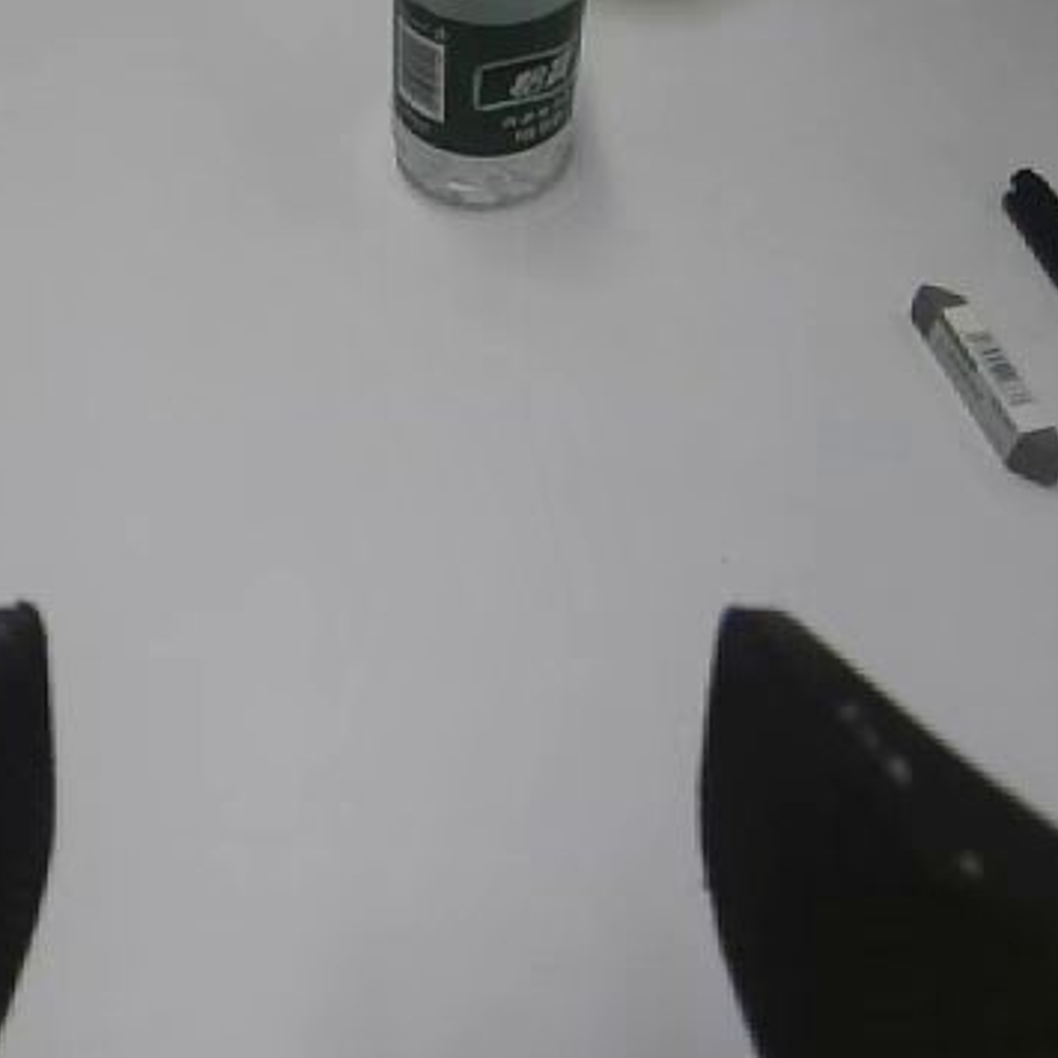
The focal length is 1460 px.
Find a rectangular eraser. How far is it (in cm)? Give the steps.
Pixel: (973, 356)
Edge pixels: (929, 284), (1053, 485)
Size in pixels = √((1053 − 929)² + (485 − 284)²) = 236 px
True size ≈ 6.5 cm
Depth = focal length × true size / size in pixels = 1460 × 6.5 / 236 = 40.2 cm
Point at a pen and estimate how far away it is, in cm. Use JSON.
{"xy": [1044, 222], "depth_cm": 45.2}
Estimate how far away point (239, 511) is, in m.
0.405
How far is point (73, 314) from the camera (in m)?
0.452
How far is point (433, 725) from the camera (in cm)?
36.3
